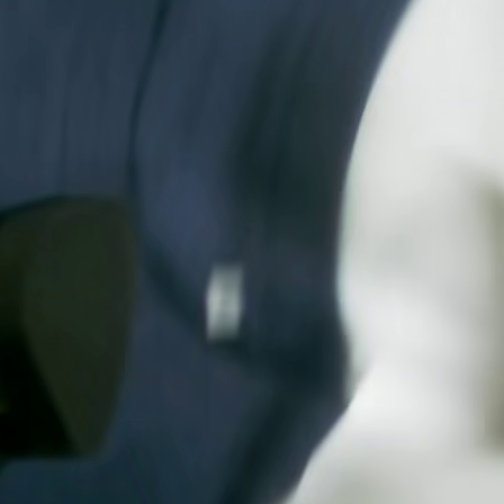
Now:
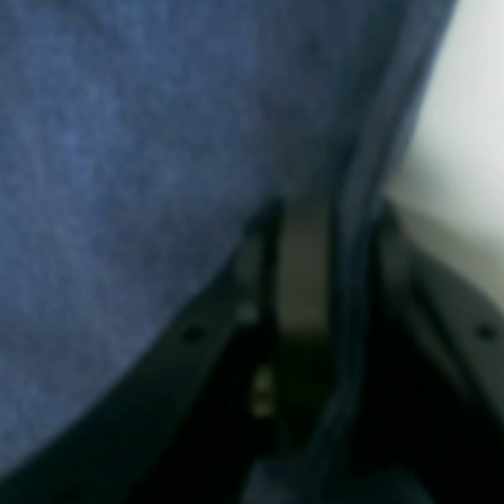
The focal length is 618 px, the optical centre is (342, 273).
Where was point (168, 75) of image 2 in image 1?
out of view
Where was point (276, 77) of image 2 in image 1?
out of view
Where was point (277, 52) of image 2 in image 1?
out of view
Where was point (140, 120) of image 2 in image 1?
out of view
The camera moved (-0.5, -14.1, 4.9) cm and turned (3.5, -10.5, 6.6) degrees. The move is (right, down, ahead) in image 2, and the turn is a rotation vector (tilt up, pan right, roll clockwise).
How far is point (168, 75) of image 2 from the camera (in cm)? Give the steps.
Same point in image 1: out of view, so can't triangulate
Depth by eye: about 12.2 cm
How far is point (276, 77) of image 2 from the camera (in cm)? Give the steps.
Same point in image 1: out of view, so can't triangulate
Depth by eye: about 11.8 cm
